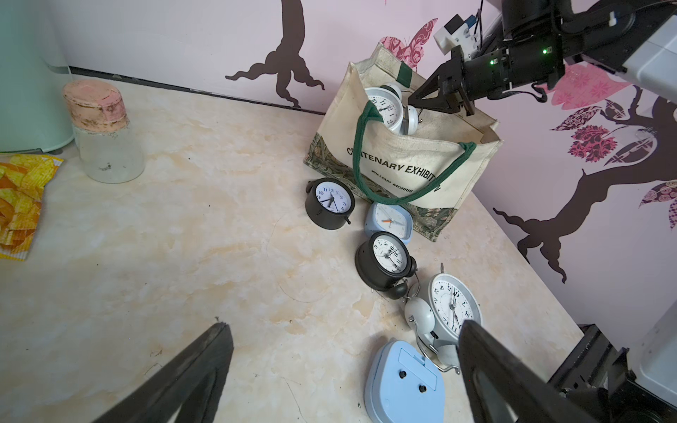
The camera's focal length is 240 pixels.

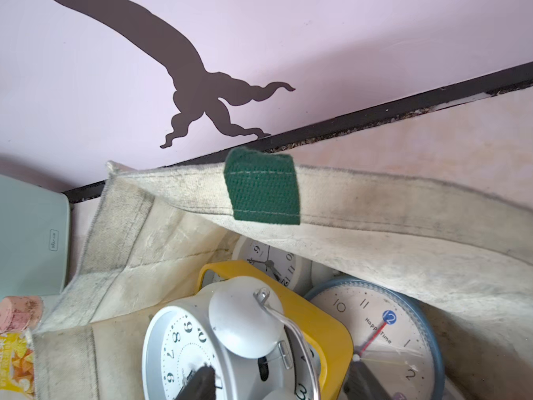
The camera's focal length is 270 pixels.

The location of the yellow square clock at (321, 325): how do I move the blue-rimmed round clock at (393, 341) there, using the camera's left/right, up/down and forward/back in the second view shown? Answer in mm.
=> 59 to the left, 14 up, 6 back
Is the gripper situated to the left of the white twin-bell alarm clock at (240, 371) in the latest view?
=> No.
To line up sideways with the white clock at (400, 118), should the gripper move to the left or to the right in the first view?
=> right
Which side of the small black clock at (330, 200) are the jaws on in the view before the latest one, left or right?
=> right
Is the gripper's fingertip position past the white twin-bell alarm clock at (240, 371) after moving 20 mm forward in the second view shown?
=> No.
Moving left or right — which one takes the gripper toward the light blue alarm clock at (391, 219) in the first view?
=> right
